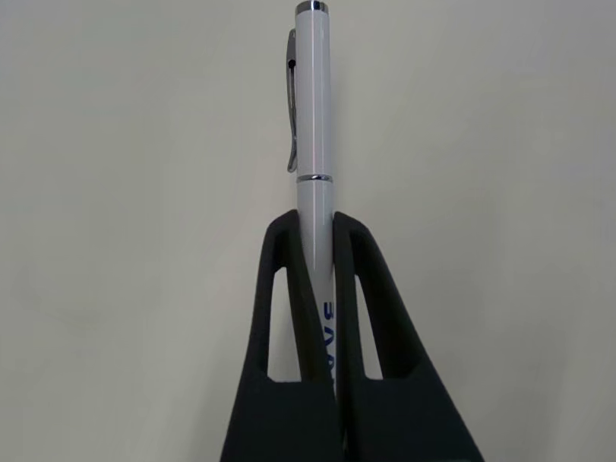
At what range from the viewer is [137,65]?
0.633ft

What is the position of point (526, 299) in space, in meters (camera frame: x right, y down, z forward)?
(0.074, 0.023, 0.170)

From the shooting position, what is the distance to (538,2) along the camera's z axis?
0.190 m

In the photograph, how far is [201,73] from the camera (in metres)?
0.191

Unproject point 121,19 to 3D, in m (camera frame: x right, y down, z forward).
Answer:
(-0.076, -0.086, 0.197)

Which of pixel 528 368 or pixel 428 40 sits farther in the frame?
pixel 428 40

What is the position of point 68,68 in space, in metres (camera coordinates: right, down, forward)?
(-0.097, -0.066, 0.194)

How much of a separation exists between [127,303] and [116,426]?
43mm

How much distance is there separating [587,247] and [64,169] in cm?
19.3

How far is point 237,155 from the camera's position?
0.604ft

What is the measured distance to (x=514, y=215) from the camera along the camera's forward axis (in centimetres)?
17.5

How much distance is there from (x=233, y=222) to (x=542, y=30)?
13.5 cm

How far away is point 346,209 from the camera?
17.8 centimetres

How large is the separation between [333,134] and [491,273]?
0.075 metres

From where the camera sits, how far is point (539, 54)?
187mm

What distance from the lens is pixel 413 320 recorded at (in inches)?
6.68

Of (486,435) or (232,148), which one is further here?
(232,148)

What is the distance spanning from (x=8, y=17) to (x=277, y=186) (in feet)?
0.446

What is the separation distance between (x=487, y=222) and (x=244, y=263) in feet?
0.286

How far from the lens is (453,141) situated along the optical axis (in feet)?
0.596

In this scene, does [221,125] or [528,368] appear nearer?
[528,368]
